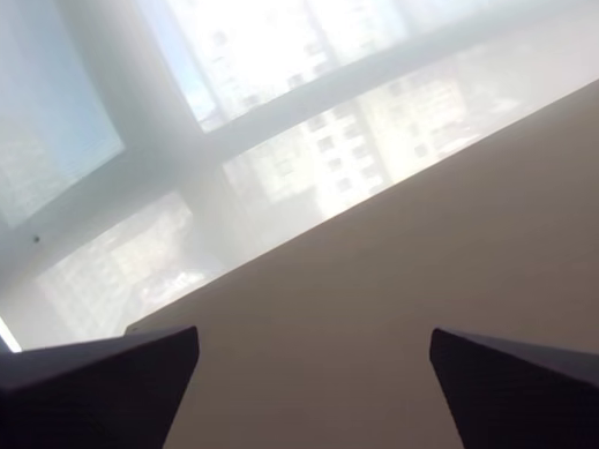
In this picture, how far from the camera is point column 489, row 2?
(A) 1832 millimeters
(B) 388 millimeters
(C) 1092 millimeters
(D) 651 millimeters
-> D
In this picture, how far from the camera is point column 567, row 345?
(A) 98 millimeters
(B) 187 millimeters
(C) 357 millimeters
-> B
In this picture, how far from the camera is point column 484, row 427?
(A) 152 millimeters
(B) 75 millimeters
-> B
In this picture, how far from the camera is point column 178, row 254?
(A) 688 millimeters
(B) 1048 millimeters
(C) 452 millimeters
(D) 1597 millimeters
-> A
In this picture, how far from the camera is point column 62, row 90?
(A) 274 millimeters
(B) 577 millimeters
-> B
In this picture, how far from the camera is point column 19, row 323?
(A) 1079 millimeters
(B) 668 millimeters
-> B
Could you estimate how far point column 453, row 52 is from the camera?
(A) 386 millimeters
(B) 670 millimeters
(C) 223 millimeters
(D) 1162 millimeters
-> B
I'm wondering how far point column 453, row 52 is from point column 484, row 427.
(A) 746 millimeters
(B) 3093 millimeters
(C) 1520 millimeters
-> A
